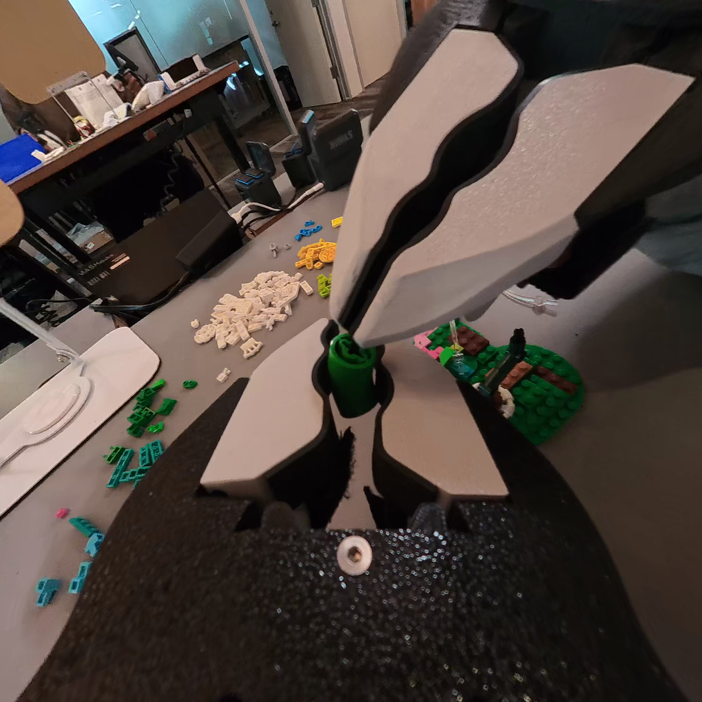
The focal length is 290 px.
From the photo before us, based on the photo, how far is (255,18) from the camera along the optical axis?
12.288ft

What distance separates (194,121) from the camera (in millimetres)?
1344

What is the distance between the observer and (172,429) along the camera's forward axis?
0.889 ft

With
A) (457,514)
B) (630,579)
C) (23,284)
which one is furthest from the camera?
(23,284)

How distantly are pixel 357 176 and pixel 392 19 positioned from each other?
5683mm

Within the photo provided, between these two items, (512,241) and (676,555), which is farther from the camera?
(676,555)

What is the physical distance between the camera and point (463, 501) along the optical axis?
62 mm

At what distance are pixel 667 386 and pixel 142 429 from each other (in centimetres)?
39.7

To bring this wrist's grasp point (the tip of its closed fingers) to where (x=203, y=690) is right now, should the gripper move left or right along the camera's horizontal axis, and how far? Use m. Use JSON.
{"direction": "left", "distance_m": 0.019}

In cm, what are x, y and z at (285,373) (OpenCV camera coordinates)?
(-2.1, 0.7, 9.6)

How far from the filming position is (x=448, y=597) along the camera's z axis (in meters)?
0.045

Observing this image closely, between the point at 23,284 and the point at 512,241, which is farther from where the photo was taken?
the point at 23,284

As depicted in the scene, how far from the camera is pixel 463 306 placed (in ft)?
0.241

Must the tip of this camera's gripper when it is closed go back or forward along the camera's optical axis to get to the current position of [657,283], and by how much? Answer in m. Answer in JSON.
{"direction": "forward", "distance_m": 0.065}

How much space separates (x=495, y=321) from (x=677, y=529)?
14.7 centimetres

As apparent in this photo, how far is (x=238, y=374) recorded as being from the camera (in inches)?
11.36

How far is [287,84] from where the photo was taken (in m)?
4.355

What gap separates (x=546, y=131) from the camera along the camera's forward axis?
70mm

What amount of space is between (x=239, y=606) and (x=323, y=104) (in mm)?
5440

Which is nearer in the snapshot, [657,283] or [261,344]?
[657,283]

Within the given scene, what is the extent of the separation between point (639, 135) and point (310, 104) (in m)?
5.619

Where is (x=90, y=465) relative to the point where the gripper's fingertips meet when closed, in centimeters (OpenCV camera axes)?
(-24.5, 11.7, 13.3)

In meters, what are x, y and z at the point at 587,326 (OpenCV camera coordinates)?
(0.165, -0.017, 0.206)

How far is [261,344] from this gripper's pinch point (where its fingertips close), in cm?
18.2

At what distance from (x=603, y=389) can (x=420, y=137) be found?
0.185 meters

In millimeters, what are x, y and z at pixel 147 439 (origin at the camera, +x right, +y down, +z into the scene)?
(-189, 82, 274)

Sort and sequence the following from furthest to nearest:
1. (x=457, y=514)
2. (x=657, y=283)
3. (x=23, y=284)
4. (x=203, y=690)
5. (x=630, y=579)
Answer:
1. (x=23, y=284)
2. (x=657, y=283)
3. (x=630, y=579)
4. (x=457, y=514)
5. (x=203, y=690)
